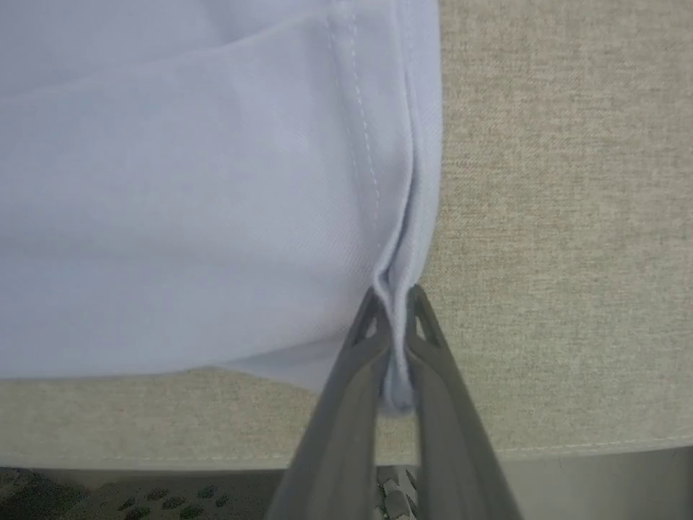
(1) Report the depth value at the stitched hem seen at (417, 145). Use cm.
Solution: about 9.8 centimetres
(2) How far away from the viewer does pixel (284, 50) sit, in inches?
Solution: about 4.0 inches
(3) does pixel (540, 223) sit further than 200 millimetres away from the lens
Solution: no
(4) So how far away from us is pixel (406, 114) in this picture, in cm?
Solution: about 9.7 centimetres
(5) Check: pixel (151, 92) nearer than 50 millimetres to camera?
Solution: no
